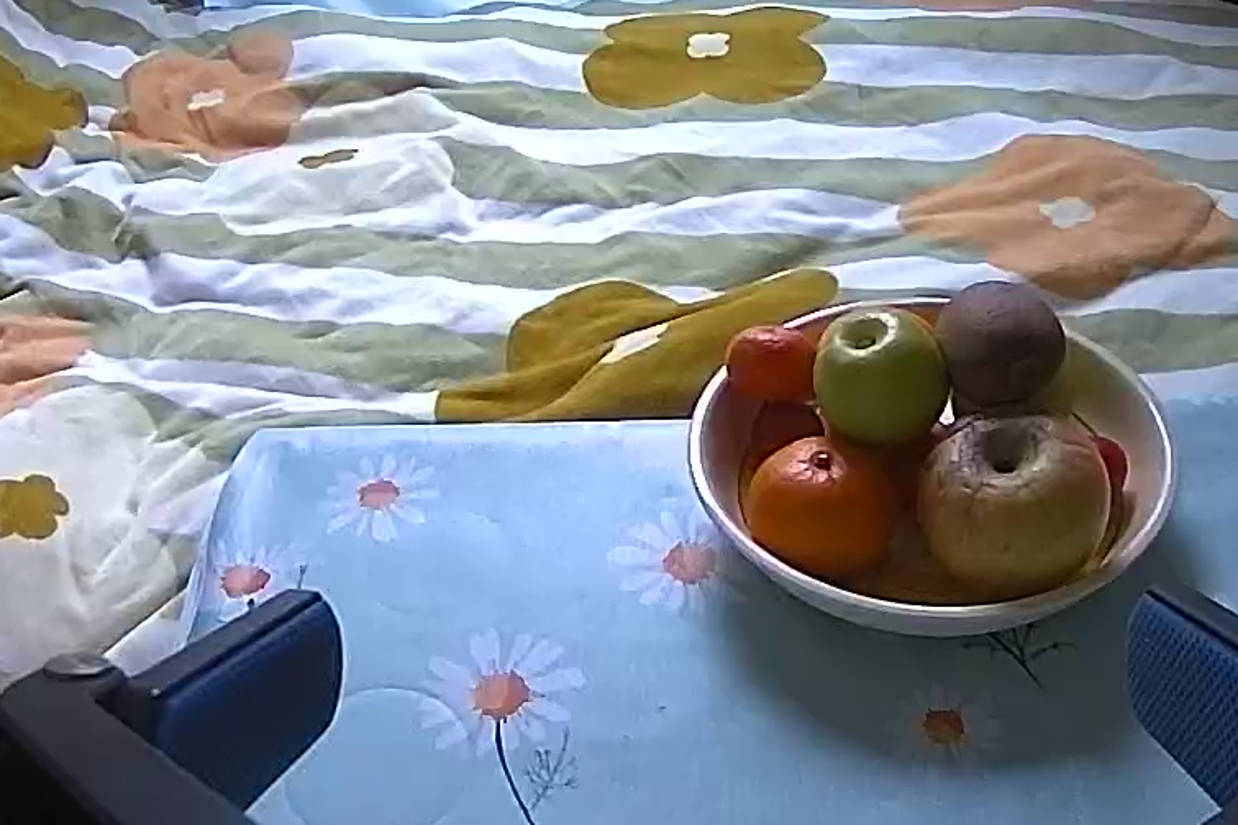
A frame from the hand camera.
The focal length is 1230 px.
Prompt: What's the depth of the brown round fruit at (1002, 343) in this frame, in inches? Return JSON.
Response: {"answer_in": 18.0}

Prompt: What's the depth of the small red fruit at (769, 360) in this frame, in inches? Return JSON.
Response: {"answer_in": 20.1}

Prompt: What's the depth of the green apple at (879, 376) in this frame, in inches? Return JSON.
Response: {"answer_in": 18.1}

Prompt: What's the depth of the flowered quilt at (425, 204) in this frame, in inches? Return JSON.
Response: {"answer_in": 44.0}

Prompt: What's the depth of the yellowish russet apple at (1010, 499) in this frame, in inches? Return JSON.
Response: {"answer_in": 16.6}

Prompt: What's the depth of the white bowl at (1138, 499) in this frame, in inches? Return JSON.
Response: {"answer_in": 18.8}

